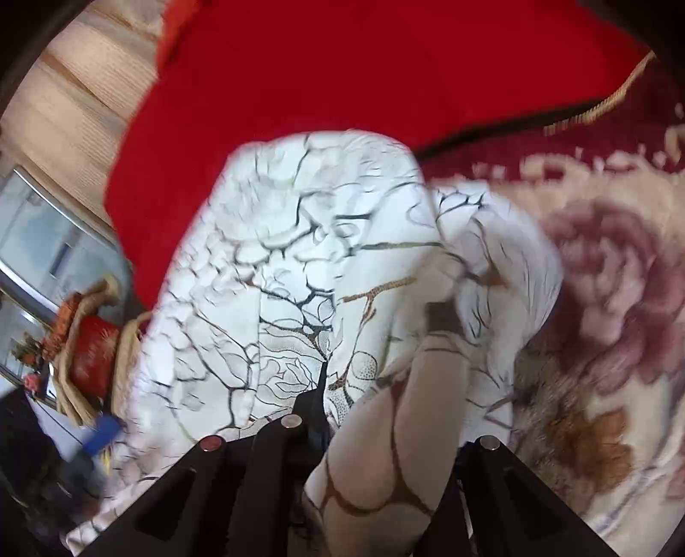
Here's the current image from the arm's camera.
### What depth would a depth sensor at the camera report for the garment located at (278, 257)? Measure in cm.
That's 14.0 centimetres.

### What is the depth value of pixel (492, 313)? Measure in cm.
I'd estimate 9.3 centimetres.

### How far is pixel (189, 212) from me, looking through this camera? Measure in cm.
It's about 44.2 centimetres away.

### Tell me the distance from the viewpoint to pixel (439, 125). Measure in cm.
Depth: 23.1 centimetres.

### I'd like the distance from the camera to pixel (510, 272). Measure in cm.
I'd estimate 9.5 centimetres.

